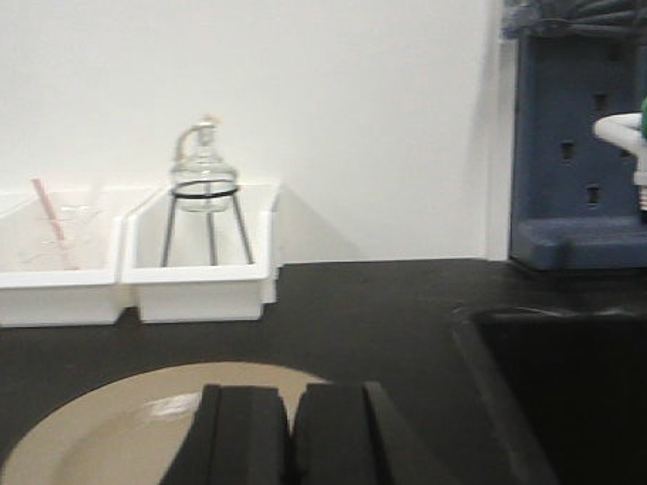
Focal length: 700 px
From the camera's viewpoint, is the surface at (x=77, y=370) closer in than the surface at (x=360, y=64)?
A: Yes B: No
-> A
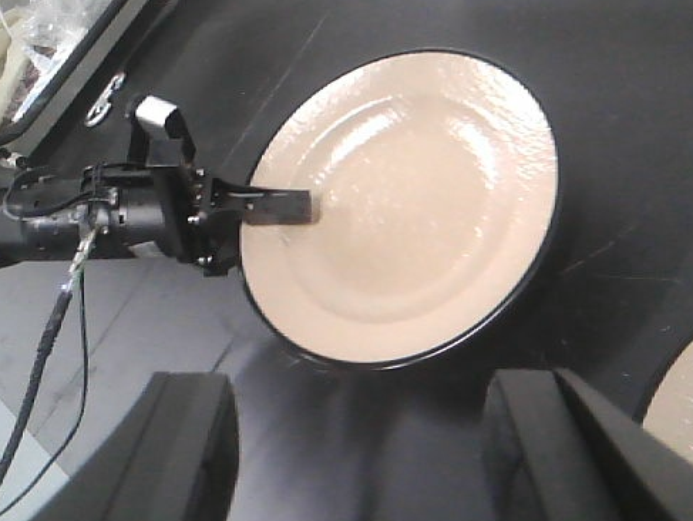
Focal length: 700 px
From the camera's viewpoint, is the surface at (x=300, y=127) closer in than the surface at (x=686, y=396)?
A: Yes B: No
-> B
